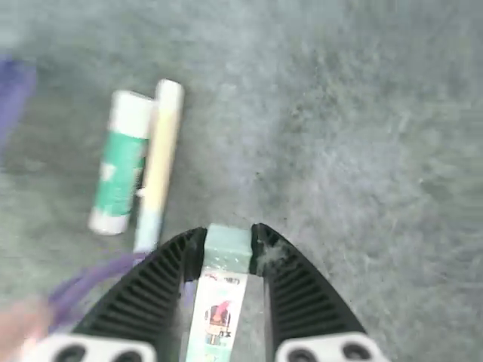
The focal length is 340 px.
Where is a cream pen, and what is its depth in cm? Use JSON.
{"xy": [160, 158], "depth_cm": 18.9}
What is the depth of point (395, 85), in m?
0.173
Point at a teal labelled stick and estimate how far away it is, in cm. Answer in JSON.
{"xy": [223, 289], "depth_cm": 12.4}
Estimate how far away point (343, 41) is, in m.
0.171
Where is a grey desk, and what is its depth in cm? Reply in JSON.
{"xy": [362, 113], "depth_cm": 17.8}
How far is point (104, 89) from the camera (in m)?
0.191
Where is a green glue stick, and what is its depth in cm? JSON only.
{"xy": [119, 170], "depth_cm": 18.4}
